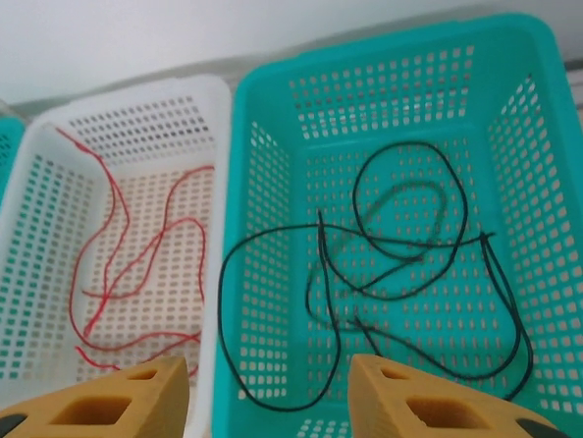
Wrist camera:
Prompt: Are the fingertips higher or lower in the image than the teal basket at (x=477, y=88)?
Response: lower

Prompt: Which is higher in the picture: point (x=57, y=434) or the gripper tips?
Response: the gripper tips

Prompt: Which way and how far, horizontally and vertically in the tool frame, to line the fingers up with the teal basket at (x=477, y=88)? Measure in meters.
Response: right by 0.19 / up by 0.03

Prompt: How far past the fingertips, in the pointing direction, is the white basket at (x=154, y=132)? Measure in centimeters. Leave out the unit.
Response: 39

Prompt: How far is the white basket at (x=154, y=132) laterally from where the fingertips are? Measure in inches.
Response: left by 5

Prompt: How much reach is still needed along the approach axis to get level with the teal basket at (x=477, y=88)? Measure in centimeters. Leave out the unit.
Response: 32

